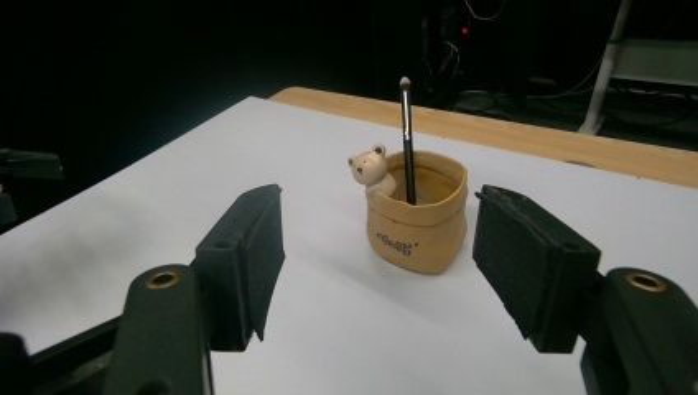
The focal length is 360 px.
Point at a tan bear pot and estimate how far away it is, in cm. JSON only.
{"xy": [415, 232], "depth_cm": 26.4}
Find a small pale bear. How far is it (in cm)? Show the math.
Pixel: (367, 163)
Edges: (365, 151), (378, 191)
Apparent span = √((378 − 365)² + (191 − 151)²) = 42 px
Physical span ≈ 3.0 cm
Depth = focal length × physical span ÷ apparent span = 360 × 3.0 ÷ 42 = 25.7 cm
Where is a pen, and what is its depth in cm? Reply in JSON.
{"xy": [409, 111], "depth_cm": 28.9}
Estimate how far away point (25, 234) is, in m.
0.446
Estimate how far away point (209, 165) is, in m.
0.504
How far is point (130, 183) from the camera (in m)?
0.504
